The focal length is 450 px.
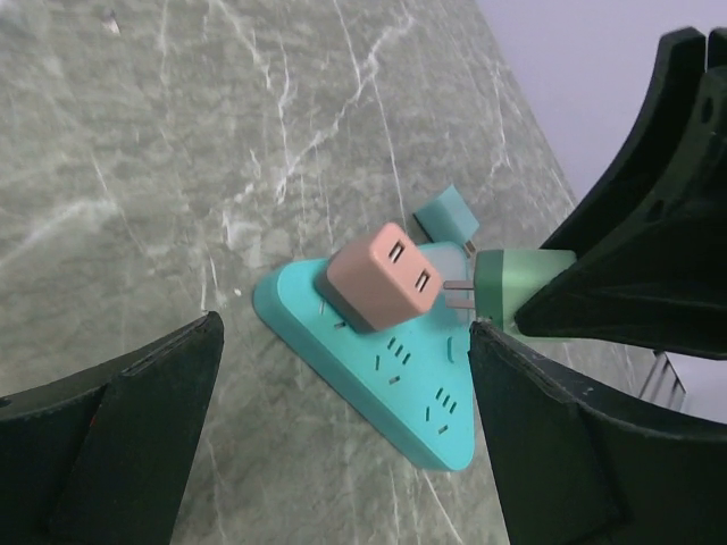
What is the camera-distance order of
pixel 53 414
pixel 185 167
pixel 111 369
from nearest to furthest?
pixel 53 414
pixel 111 369
pixel 185 167

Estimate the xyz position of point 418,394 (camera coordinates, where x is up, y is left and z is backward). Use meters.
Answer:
(-0.064, -0.030, -0.238)

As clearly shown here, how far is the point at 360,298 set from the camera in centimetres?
20.3

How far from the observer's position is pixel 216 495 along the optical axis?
18.5cm

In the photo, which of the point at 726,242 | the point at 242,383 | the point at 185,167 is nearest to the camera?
the point at 726,242

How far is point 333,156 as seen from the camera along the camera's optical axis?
319mm

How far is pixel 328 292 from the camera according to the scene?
213 millimetres

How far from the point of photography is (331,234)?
0.288m

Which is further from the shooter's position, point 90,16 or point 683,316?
point 90,16

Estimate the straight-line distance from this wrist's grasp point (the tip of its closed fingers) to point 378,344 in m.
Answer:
0.085

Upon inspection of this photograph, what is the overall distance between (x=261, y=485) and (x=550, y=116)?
677mm

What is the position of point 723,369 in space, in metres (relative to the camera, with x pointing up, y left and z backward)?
(-0.132, -0.505, -0.615)

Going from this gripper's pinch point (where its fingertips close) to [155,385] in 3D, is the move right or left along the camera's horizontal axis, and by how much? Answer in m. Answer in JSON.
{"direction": "left", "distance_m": 0.042}

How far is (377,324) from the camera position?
21.0 cm

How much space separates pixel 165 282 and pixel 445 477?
201mm

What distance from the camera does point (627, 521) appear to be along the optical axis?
0.064m

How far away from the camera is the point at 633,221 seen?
6.10 inches

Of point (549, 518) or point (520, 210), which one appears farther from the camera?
point (520, 210)

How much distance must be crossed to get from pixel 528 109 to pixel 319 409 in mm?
606

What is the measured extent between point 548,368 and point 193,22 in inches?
11.50

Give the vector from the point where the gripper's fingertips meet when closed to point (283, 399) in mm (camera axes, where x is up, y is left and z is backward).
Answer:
(-44, 33, -73)

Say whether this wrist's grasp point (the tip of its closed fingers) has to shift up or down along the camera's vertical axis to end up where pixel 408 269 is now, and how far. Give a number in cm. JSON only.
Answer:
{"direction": "up", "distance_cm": 2.0}

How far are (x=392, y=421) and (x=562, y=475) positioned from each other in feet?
0.525

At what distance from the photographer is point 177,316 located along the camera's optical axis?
0.202m

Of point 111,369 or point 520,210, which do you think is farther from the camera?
point 520,210

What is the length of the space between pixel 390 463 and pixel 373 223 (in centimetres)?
16.0

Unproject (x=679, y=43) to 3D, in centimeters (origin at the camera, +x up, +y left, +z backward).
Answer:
(7.9, -10.8, -15.0)
